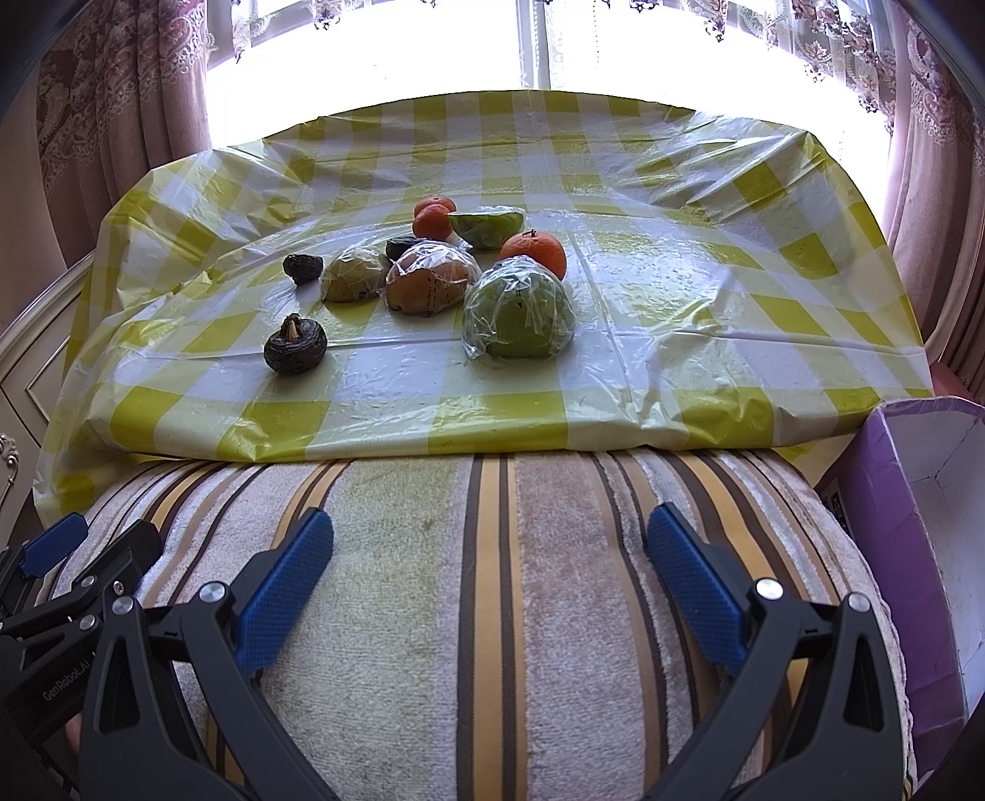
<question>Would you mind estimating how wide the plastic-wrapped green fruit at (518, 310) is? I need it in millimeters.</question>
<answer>about 56 mm</answer>
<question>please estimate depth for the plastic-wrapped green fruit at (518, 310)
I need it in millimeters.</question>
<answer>about 182 mm</answer>
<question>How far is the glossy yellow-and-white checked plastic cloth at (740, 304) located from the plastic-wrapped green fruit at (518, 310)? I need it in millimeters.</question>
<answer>about 181 mm</answer>
